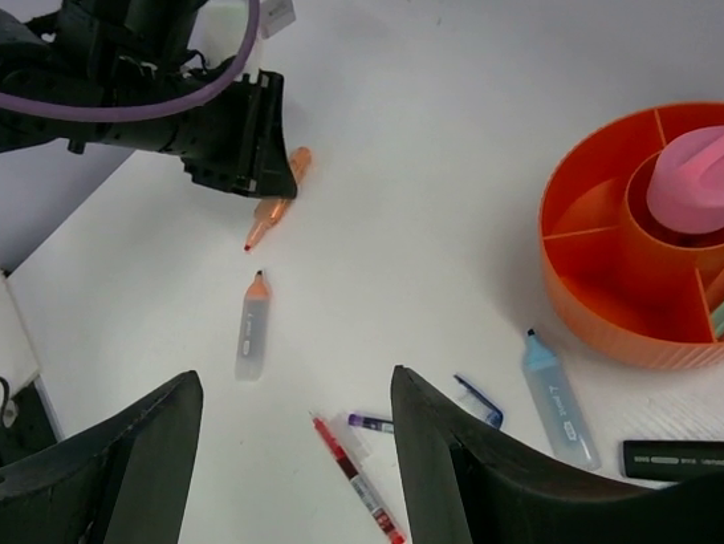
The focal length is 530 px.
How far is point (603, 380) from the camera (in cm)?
35.9
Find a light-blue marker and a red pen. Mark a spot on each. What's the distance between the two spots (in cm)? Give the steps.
Light-blue marker: at (557, 406), depth ≈ 35.5 cm
Red pen: at (371, 503), depth ≈ 38.9 cm
Difference in the image plane ≈ 14.6 cm
Depth difference = 38.9 - 35.5 = 3.4 cm
Distance = √(difference in the image plane² + depth difference²) = √(14.6² + 3.4²) = 15.0 cm
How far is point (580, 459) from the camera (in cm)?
34.2
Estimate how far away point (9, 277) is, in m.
0.645
